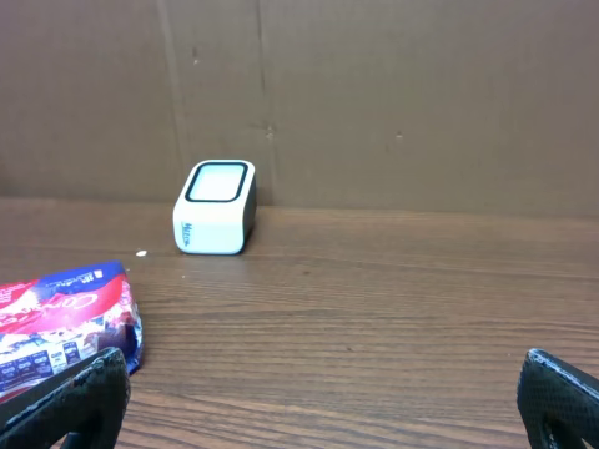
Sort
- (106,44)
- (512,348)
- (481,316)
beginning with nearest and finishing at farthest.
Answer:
(512,348) < (481,316) < (106,44)

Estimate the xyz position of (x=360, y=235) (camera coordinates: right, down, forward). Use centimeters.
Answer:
(8.4, 1.5, 55.5)

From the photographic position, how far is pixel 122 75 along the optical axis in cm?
62.5

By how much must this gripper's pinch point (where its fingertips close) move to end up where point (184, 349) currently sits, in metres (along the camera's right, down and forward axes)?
(-0.108, 0.078, 0.274)

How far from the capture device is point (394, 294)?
427 millimetres

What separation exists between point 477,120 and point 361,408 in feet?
1.399

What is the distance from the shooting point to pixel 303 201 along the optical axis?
0.652m

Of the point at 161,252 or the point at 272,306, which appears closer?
the point at 272,306

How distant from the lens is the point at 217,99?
0.611m

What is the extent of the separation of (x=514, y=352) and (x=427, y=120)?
0.340 m

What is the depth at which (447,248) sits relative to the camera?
20.15 inches

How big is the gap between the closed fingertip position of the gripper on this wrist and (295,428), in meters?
0.224

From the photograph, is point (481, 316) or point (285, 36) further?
point (285, 36)

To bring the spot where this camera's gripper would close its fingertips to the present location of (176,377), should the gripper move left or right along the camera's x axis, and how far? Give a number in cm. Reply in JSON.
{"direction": "left", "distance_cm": 10.6}

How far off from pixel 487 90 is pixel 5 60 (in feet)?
2.399

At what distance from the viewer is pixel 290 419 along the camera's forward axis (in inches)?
11.63

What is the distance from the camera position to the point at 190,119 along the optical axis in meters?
0.633

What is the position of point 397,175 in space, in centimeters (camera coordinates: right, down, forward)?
(14.8, -7.4, 60.4)

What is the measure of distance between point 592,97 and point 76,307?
0.635m

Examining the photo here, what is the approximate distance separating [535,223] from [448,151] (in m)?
0.164

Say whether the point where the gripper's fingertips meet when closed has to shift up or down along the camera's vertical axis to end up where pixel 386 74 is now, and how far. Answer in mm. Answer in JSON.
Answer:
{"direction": "up", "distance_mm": 241}

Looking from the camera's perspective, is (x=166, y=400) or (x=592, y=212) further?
(x=592, y=212)

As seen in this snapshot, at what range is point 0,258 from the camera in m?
0.537

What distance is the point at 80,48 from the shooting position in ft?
2.037

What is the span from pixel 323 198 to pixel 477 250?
0.244 metres

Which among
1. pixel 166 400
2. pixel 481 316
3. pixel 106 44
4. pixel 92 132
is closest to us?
pixel 166 400

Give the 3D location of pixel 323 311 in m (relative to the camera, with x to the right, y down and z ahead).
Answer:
(0.025, 0.088, 0.409)
